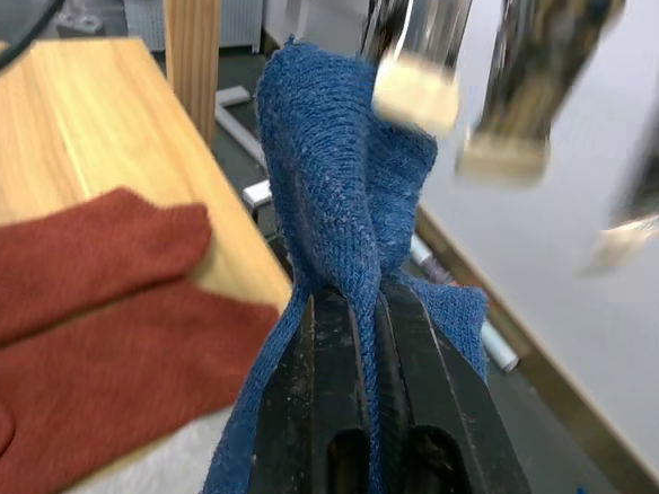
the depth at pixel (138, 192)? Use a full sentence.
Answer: The camera depth at pixel (138, 192) is 0.326 meters.
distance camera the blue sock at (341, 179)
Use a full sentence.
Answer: The distance between the camera and the blue sock at (341, 179) comes out to 0.092 meters.
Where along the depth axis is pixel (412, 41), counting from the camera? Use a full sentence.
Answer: Pixel (412, 41) sits 0.095 meters from the camera.
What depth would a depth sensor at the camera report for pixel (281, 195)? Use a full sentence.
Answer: Seen from the camera, pixel (281, 195) lies at a depth of 0.107 meters.
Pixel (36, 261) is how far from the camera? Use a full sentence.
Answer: The photo places pixel (36, 261) at a depth of 0.257 meters.
